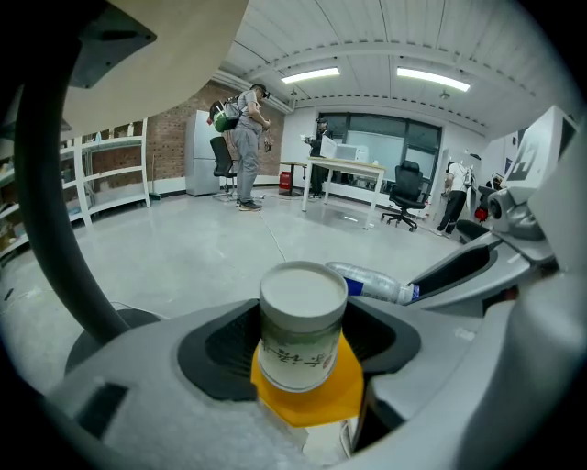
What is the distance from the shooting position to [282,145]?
4.210 meters

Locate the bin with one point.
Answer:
[306, 397]

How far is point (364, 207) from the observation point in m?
3.041

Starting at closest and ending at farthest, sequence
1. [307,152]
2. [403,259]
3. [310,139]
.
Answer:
1. [403,259]
2. [310,139]
3. [307,152]

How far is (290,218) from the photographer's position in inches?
62.79

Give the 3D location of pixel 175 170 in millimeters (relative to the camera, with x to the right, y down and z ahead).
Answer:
(-2339, -1184, 2011)

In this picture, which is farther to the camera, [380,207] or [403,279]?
[380,207]

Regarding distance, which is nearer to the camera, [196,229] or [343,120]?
[196,229]

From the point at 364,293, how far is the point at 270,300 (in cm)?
9.3

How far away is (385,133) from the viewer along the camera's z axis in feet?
9.529

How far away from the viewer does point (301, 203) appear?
243.8 centimetres

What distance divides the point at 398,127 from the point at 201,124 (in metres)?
4.484

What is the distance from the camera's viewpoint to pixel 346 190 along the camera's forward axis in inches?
146.14

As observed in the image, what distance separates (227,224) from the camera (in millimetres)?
1252

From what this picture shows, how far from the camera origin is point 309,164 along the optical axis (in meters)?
1.693

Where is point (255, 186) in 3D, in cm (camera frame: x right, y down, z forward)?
(-125.3, -133.5, 387.4)

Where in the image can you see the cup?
(301, 328)

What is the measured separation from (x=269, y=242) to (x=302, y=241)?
265 mm

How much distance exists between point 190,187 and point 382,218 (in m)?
3.547
